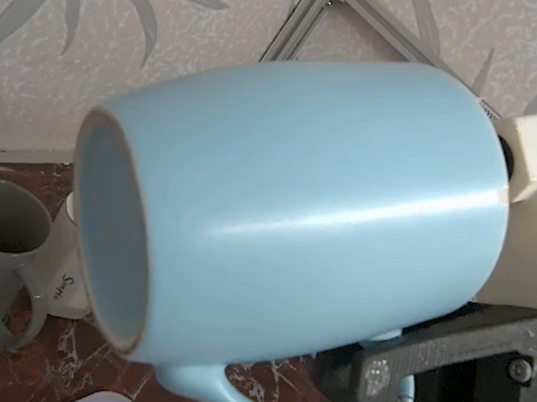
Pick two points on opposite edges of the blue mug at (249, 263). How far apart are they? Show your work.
Actual span ≈ 11.5 cm
Edge pixels: (83, 263), (495, 263)
Span in pixels = 495 − 83 = 412 px
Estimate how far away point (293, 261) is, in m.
0.125
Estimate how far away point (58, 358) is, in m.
0.502
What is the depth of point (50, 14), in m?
0.590
